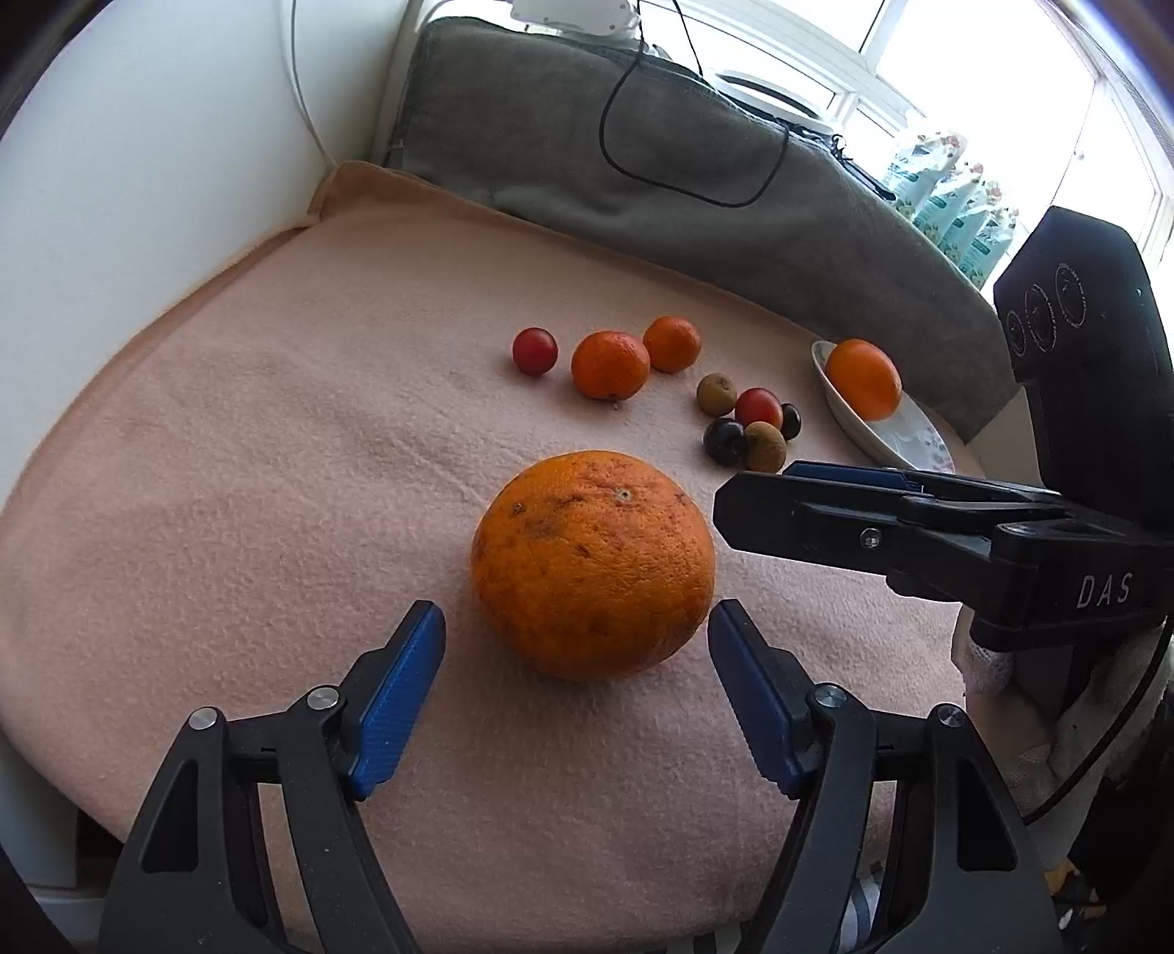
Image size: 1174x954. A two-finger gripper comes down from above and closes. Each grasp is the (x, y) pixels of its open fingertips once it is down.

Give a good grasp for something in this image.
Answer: [[527, 325], [545, 390]]

